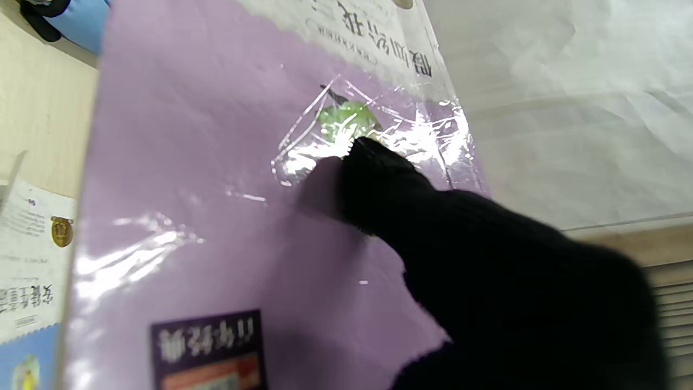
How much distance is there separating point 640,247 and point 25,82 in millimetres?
821

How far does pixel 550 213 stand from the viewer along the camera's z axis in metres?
0.501

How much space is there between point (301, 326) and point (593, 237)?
604 millimetres

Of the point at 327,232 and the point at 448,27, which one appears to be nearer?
the point at 327,232

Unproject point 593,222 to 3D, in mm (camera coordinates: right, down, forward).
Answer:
(435, 48, 491)

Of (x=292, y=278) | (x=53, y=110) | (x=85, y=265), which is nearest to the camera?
(x=85, y=265)

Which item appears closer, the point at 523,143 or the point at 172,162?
the point at 172,162

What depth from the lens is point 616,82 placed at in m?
0.531

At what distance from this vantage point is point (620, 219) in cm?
48.6

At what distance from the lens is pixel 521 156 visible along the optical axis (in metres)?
0.523

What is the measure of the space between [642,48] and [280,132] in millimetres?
780

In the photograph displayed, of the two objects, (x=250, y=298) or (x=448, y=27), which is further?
(x=448, y=27)

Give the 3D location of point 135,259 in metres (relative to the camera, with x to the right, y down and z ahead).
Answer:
(-0.045, 0.015, 0.067)

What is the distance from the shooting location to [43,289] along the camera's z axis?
0.221 metres

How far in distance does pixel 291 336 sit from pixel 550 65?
68.6 centimetres

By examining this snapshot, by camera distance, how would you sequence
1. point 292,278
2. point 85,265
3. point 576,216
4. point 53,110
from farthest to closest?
1. point 576,216
2. point 53,110
3. point 292,278
4. point 85,265

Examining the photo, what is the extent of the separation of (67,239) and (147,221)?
0.844 feet

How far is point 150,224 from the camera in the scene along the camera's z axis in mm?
71

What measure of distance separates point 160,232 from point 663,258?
0.717m

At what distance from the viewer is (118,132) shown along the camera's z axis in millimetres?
72

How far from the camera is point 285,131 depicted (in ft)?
0.338

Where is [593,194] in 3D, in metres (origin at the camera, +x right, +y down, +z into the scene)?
(0.440, 0.000, 0.497)

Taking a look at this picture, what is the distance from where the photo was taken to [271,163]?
0.316ft
